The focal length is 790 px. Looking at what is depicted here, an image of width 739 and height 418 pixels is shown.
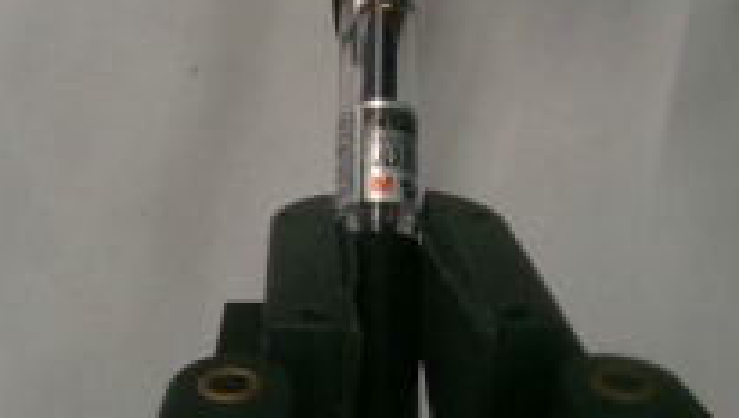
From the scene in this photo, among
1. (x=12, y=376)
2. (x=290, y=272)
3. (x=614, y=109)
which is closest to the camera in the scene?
(x=290, y=272)

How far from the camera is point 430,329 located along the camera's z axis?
0.09m

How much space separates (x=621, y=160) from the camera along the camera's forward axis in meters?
0.18

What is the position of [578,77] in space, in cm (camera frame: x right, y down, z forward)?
(4.7, -3.0, 18.2)

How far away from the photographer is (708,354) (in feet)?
0.54

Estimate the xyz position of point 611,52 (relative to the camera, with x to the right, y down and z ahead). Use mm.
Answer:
(55, -36, 184)

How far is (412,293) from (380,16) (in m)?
0.04

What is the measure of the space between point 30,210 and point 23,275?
0.01 metres

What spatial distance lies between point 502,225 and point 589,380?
2.7 cm

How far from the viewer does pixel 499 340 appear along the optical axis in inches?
2.94

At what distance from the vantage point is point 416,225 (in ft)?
0.31

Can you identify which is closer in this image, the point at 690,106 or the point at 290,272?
the point at 290,272

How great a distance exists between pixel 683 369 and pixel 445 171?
6.3 cm

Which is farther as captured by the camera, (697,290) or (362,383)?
(697,290)

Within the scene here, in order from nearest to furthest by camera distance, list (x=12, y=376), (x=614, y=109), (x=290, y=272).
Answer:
(x=290, y=272), (x=12, y=376), (x=614, y=109)

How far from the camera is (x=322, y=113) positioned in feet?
0.58

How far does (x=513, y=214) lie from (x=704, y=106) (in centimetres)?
5.0

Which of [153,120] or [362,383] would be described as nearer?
[362,383]

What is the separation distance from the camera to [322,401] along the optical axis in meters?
0.08

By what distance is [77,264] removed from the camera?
0.543 ft

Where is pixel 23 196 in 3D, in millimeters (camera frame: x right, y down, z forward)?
(-78, -3, 170)

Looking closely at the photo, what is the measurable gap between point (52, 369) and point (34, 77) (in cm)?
6.9

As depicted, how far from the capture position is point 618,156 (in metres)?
0.18
